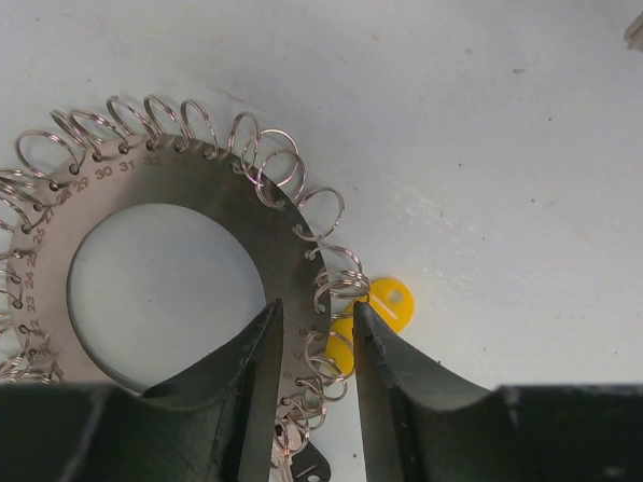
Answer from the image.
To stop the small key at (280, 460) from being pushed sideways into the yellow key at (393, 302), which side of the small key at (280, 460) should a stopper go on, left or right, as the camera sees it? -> right
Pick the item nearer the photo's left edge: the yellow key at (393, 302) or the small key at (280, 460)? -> the small key
